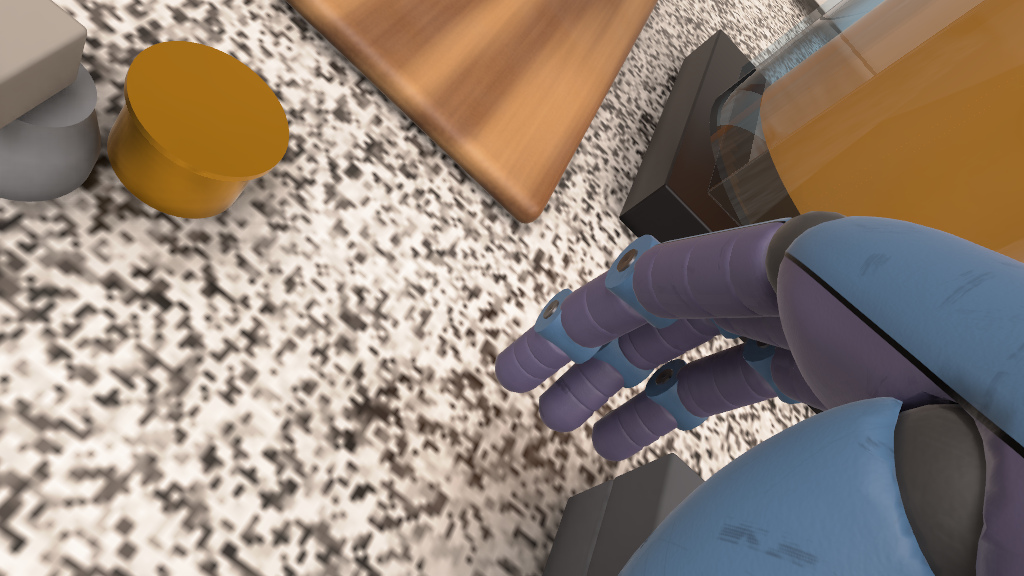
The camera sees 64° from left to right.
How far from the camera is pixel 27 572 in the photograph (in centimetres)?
22.8

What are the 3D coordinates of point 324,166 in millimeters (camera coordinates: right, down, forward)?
(-86, -56, 373)

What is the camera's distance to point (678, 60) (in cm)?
69.4

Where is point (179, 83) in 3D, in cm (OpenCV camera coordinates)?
(-12.0, -7.4, 29.5)

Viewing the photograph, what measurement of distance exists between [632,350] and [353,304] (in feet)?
0.542

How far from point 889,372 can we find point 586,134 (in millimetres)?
458

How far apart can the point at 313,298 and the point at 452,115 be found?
138 millimetres

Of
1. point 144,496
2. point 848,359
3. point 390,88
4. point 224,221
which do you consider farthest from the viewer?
point 390,88

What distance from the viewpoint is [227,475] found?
277mm

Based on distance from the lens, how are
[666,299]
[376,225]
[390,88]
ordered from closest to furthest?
1. [666,299]
2. [376,225]
3. [390,88]

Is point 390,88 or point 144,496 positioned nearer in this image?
point 144,496

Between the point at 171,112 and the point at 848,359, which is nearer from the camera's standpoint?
the point at 848,359

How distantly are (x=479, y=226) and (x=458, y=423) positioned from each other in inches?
4.53

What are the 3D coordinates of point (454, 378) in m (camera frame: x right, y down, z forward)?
(-0.026, 0.040, 0.363)

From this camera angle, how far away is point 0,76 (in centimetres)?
22.8

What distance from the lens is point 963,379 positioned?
0.083m

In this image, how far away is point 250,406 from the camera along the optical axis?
0.964 ft

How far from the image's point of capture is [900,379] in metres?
0.091

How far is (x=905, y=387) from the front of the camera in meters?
0.090

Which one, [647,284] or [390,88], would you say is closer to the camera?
[647,284]

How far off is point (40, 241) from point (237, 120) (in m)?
0.079

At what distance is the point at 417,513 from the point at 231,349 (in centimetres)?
9.5

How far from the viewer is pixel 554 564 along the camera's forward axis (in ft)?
1.113
